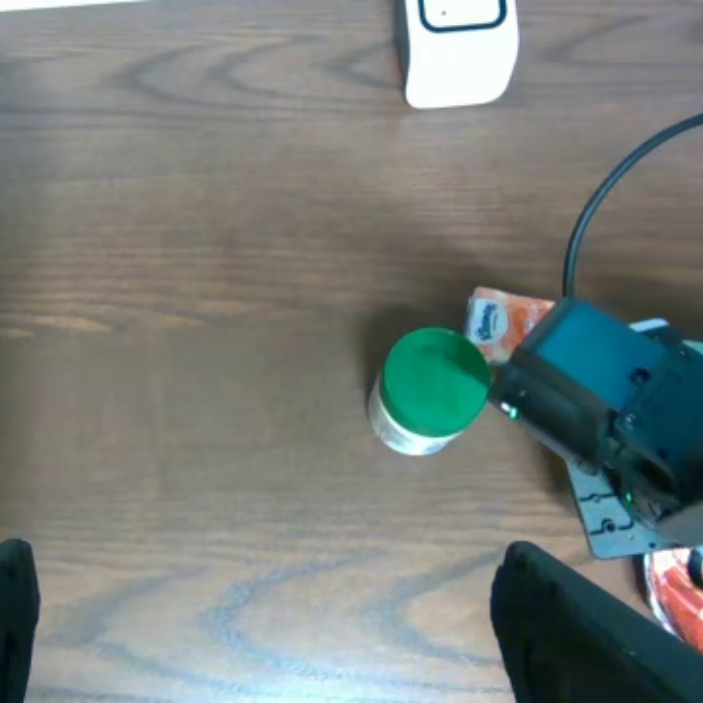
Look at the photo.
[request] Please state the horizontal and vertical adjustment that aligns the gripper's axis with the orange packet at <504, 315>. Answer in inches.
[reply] 7.0 inches right / 4.2 inches down.
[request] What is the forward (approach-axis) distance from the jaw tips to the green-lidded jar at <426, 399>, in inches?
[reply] About 10.3 inches.
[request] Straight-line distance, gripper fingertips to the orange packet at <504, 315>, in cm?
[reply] About 41.4 centimetres.
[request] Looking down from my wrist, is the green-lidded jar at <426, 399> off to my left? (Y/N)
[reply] N.
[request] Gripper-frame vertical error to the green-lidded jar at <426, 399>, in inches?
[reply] 4.8 inches down.
